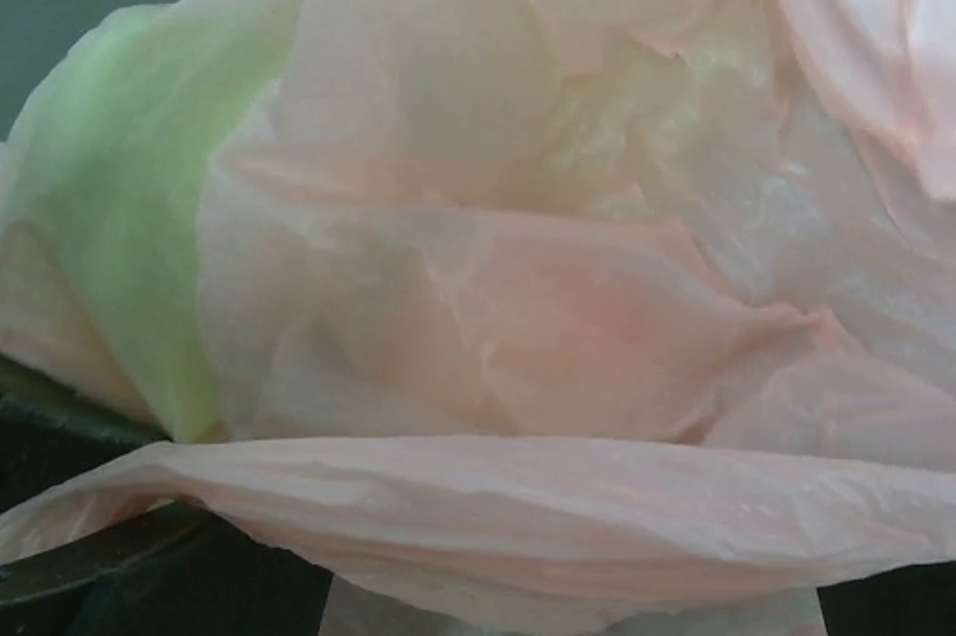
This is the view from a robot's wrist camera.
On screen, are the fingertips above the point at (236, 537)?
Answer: Yes
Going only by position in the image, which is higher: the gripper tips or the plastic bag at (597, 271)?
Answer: The plastic bag at (597, 271)
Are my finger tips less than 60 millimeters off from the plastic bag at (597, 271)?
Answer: Yes
